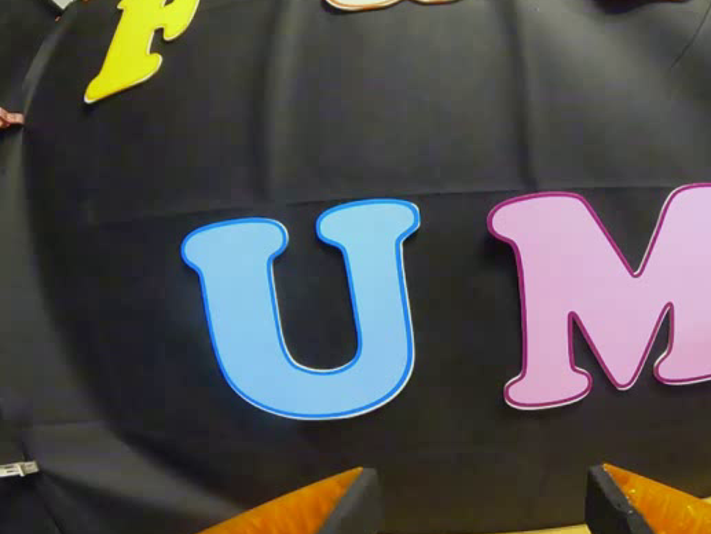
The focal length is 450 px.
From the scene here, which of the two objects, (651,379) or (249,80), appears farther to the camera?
(249,80)

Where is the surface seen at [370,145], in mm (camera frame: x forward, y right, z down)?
(521, 13, -168)

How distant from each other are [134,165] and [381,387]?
1.666ft

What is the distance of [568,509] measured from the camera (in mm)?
508

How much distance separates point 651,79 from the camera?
0.45 m

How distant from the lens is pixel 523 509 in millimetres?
525

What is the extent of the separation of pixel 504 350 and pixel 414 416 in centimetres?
15.0

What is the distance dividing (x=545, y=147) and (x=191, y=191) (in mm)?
464

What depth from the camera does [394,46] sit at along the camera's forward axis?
52.6 cm

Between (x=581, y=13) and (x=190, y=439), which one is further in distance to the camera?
(x=190, y=439)

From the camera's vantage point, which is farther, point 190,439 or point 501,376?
point 190,439

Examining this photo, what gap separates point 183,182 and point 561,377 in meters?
0.57

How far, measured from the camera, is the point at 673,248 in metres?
0.44

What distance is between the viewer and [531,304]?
475 millimetres

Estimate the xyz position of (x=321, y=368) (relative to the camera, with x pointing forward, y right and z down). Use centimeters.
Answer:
(52.9, -4.6, 13.9)

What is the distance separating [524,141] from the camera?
0.48 metres

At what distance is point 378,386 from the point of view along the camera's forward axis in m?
0.52

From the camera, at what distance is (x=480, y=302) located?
0.49 meters

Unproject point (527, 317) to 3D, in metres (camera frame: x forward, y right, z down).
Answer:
(0.477, 0.197, 0.067)

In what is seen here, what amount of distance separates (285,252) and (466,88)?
1.058 ft

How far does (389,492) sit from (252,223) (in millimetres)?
459
